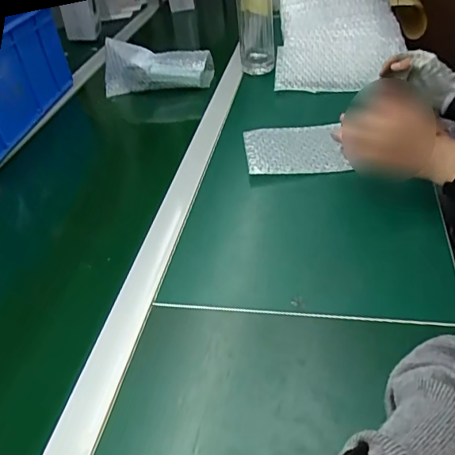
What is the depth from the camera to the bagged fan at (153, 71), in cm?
96.4
